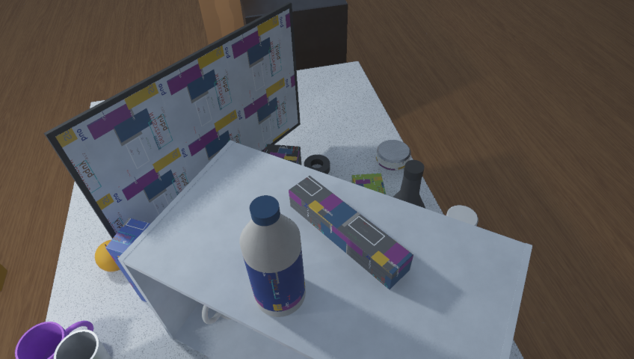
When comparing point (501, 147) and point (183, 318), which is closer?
point (183, 318)

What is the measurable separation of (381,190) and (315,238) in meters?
0.352

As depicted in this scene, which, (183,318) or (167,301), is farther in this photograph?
(183,318)

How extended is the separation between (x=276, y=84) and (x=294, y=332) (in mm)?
576

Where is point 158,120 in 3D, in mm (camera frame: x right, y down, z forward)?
(-273, -101, 739)

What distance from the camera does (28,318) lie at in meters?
1.591

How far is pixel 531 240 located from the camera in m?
1.765

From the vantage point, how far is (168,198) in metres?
0.846

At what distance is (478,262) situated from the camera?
0.587m

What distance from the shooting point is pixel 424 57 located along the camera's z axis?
2.726 m

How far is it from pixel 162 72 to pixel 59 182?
1.689 m

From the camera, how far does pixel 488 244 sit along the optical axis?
605 millimetres

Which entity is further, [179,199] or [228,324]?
[228,324]

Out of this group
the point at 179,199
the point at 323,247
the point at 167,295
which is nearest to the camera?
the point at 323,247

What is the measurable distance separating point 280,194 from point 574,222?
1.626 meters

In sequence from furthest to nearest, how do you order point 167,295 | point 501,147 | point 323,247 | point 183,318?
point 501,147 → point 183,318 → point 167,295 → point 323,247

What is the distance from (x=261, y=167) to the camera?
2.367 feet

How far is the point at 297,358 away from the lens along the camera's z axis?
762 mm

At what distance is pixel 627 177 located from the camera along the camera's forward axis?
1.985m

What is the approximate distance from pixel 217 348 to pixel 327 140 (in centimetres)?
60.3

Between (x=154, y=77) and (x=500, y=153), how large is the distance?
1.838 metres

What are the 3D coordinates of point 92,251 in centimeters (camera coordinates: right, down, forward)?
(-49.1, 15.8, 94.0)

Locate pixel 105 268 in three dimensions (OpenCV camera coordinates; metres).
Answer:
(-0.427, 0.179, 0.870)
